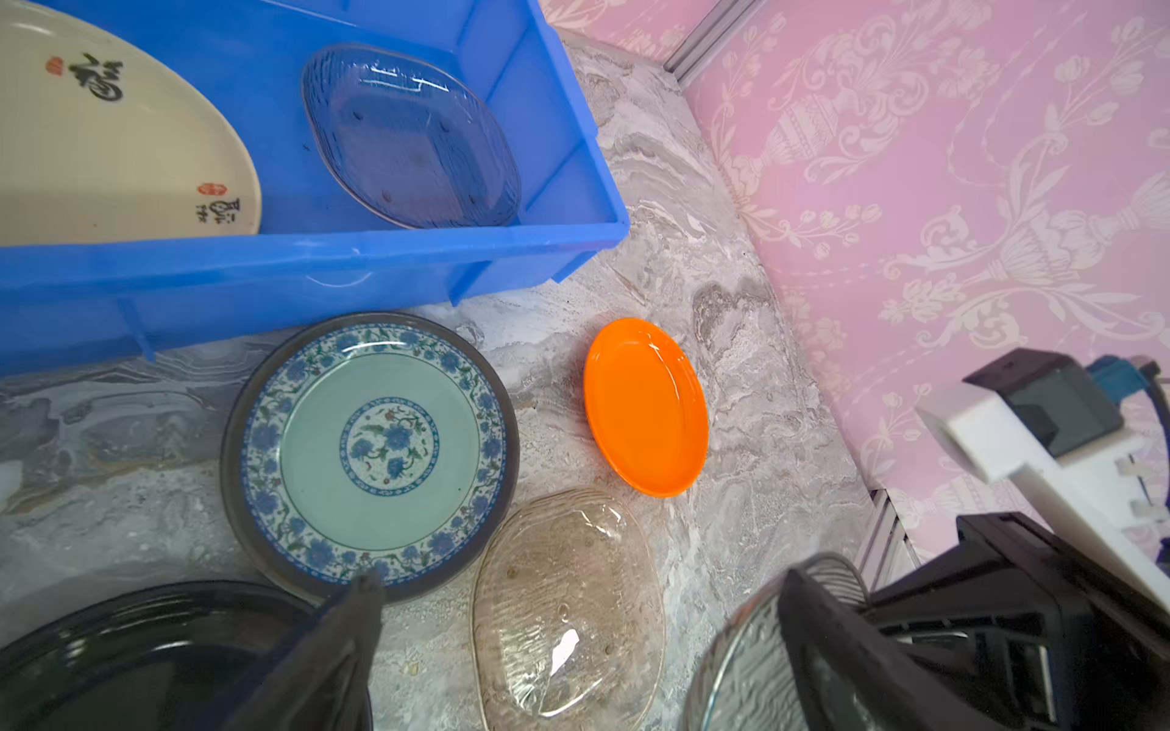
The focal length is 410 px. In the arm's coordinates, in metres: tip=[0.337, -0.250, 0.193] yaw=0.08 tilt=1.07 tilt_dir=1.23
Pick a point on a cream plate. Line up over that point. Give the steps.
Cream plate: at (124, 158)
Spot straight below the gripper: (393, 583)
Gap right in the image ≈ -0.162 m
Gap up in the image ≈ 0.176 m
Image right, in the arm's axes = (cos(yaw), sin(yaw)) = (cos(0.08), sin(0.08)) = (0.997, 0.080)
Image up, in the arm's axes = (-sin(yaw), cos(yaw)) = (-0.080, 0.997)
Move = gap right * image right + gap up * image up = -0.162 * (0.997, 0.080) + 0.176 * (-0.080, 0.997) = (-0.176, 0.163) m
Goal = tip + move = (0.337, -0.250) + (-0.176, 0.163) = (0.161, -0.087) m
Length of the move = sqrt((-0.176)^2 + 0.163^2) = 0.240 m
Lined up to begin with (within 0.02 m)? 0.240 >= 0.02, so no
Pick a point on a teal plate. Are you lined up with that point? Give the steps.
Teal plate: at (372, 460)
Spot straight below the gripper: (393, 583)
Gap right in the image ≈ -0.021 m
Gap up in the image ≈ 0.058 m
Image right, in the arm's axes = (cos(yaw), sin(yaw)) = (cos(0.08), sin(0.08)) = (0.997, 0.080)
Image up, in the arm's axes = (-sin(yaw), cos(yaw)) = (-0.080, 0.997)
Move = gap right * image right + gap up * image up = -0.021 * (0.997, 0.080) + 0.058 * (-0.080, 0.997) = (-0.026, 0.056) m
Goal = tip + move = (0.337, -0.250) + (-0.026, 0.056) = (0.311, -0.194) m
Length of the move = sqrt((-0.026)^2 + 0.056^2) = 0.062 m
Lined up (within 0.02 m)? 0.062 >= 0.02, so no
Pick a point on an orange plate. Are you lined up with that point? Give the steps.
Orange plate: at (643, 391)
Spot straight below the gripper: (393, 583)
Gap right in the image ≈ 0.193 m
Gap up in the image ≈ 0.147 m
Image right, in the arm's axes = (cos(yaw), sin(yaw)) = (cos(0.08), sin(0.08)) = (0.997, 0.080)
Image up, in the arm's axes = (-sin(yaw), cos(yaw)) = (-0.080, 0.997)
Move = gap right * image right + gap up * image up = 0.193 * (0.997, 0.080) + 0.147 * (-0.080, 0.997) = (0.181, 0.162) m
Goal = tip + move = (0.337, -0.250) + (0.181, 0.162) = (0.518, -0.088) m
Length of the move = sqrt(0.181^2 + 0.162^2) = 0.243 m
Lined up (within 0.02 m)? 0.243 >= 0.02, so no
